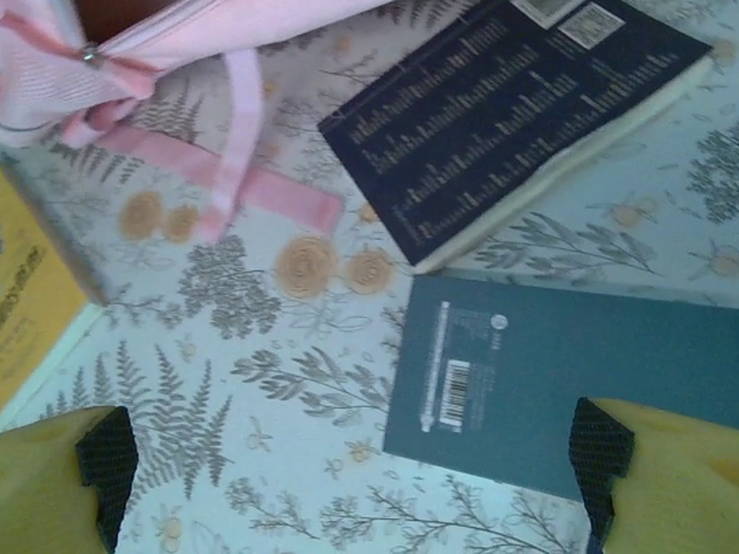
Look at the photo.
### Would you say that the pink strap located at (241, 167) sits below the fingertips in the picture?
no

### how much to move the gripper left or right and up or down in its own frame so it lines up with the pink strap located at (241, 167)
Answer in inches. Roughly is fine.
left by 3 inches, down by 2 inches

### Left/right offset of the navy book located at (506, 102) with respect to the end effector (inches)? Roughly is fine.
right by 4 inches

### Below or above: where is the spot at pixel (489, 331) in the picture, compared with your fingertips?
above

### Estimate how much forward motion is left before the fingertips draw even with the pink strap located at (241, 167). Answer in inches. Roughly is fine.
11 inches

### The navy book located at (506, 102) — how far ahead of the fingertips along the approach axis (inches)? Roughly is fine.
9 inches

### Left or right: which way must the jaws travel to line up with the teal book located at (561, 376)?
right

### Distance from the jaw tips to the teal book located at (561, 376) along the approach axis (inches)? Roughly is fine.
5 inches

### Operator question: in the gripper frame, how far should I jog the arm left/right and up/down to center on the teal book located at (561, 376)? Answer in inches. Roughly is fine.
right by 4 inches, down by 4 inches

